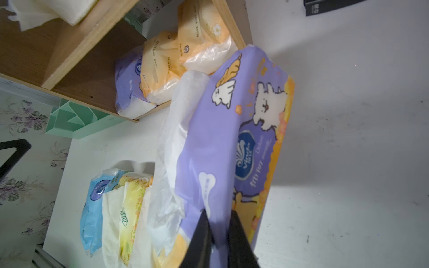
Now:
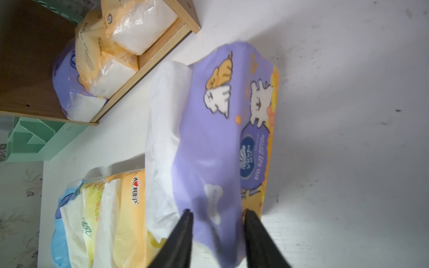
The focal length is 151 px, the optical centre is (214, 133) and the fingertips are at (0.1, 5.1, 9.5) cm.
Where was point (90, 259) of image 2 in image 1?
[120, 246]
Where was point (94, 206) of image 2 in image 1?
[136, 200]
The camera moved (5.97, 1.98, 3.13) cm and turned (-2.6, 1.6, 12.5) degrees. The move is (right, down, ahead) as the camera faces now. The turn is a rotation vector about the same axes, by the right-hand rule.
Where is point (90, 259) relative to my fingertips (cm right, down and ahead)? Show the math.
In image 1: (120, 246)
Lens distortion: small
Without the rotation = (120, 246) rotated by (2.6, -1.6, -12.5) degrees = (143, 255)
Parallax in x = 143 - 90 = 53 px
Pixels from centre = 143 - 214 = -71 px
Depth = (focal length * move right - pixels from centre * move ahead) / parallax = (151 * 5.97 - (-71) * 3.13) / 53 = (901.47 - (-222.23)) / 53 = 1123.7 / 53 = 21.2 cm
Right of the camera ≈ -17.6 cm
Down from the camera ≈ 16.6 cm
From the fingertips = (right, down, depth) - fingertips = (-17.6, 16.6, 21.2) - (0.1, 5.1, 9.5) = (-17.7, 11.5, 11.7) cm
Would closing now pinch that exact spot? no
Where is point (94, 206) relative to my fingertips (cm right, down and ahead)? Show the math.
In image 1: (136, 200)
Lens distortion: small
Without the rotation = (136, 200) rotated by (2.6, -1.6, -12.5) degrees = (148, 208)
Parallax in x = 148 - 94 = 54 px
Pixels from centre = 148 - 214 = -66 px
Depth = (focal length * move right - pixels from centre * move ahead) / parallax = (151 * 5.97 - (-66) * 3.13) / 54 = (901.47 - (-206.58)) / 54 = 1108.05 / 54 = 20.5 cm
Right of the camera ≈ -16.4 cm
Down from the camera ≈ 9.3 cm
From the fingertips = (right, down, depth) - fingertips = (-16.4, 9.3, 20.5) - (0.1, 5.1, 9.5) = (-16.5, 4.2, 11.0) cm
Would closing now pinch that exact spot? no
